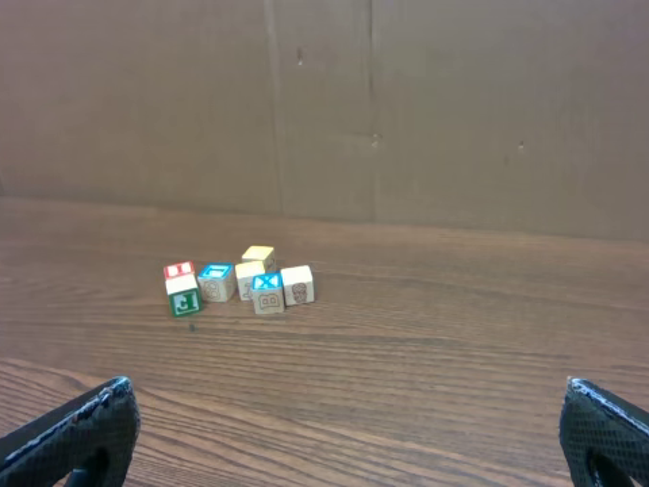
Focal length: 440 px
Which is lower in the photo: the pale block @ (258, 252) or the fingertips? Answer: the fingertips
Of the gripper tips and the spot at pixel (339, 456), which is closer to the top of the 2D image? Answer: the gripper tips
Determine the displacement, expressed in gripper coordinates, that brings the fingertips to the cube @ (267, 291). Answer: 3.2 inches left, then 6.2 inches down, then 12.1 inches forward
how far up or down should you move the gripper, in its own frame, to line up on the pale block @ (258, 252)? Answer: 6.0 inches down
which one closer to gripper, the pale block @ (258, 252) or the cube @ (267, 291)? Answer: the cube
